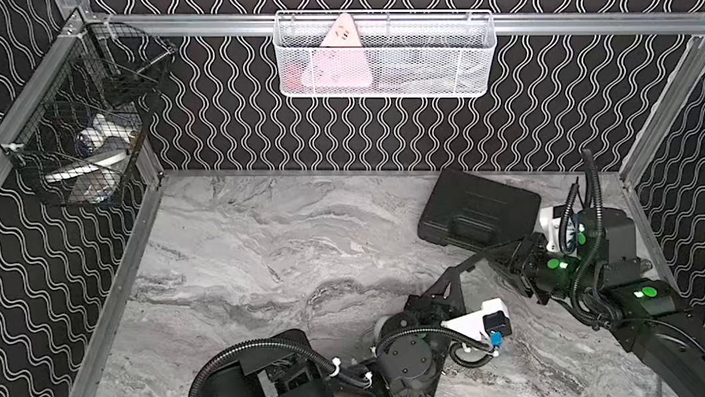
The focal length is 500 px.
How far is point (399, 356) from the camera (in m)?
0.64
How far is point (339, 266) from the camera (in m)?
1.06
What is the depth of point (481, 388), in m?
0.90
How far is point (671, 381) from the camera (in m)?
0.52
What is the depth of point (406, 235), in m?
1.11
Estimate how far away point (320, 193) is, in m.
1.19
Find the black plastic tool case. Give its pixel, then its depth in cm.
(463, 210), 109.0 cm
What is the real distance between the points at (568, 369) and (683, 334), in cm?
43.6
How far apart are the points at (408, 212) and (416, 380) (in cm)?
57.0
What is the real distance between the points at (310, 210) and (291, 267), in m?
0.15
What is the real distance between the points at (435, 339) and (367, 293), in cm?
31.7
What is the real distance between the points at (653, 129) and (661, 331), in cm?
76.3
